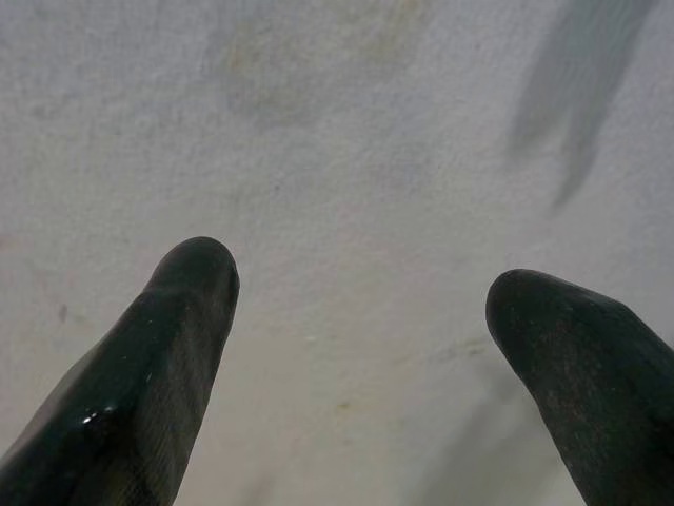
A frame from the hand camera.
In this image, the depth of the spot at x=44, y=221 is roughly 5.5 in.
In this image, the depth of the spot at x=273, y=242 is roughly 6.7 in.
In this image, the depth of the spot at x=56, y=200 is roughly 5.4 in.
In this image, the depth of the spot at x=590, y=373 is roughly 2.7 in.
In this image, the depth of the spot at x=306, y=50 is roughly 5.2 in.
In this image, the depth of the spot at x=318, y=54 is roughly 5.2 in.
